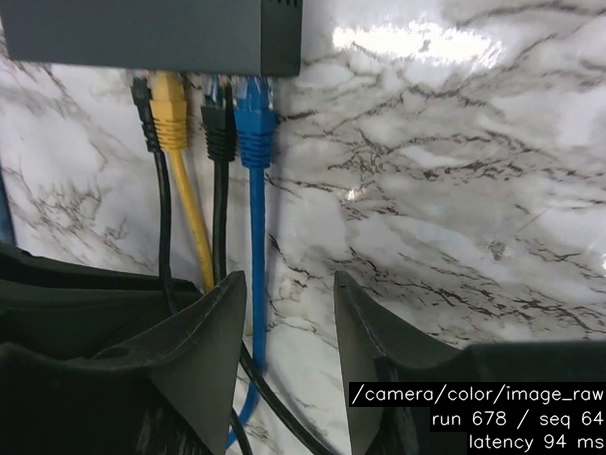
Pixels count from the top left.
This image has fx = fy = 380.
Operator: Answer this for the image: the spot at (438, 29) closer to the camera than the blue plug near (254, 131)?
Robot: Yep.
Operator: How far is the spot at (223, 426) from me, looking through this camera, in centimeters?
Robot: 10.8 centimetres.
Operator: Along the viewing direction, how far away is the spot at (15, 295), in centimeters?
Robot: 14.0 centimetres.
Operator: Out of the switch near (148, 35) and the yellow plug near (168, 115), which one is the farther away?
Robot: The yellow plug.
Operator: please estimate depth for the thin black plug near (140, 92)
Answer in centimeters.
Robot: 16.4 centimetres.
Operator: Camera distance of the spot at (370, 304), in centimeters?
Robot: 10.4 centimetres.
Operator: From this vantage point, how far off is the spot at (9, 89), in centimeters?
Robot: 24.8 centimetres.
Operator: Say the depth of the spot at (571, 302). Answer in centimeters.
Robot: 11.9 centimetres.
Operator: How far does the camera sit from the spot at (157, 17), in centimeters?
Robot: 13.4 centimetres.
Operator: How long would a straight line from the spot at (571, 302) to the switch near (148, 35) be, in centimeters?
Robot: 17.2 centimetres.
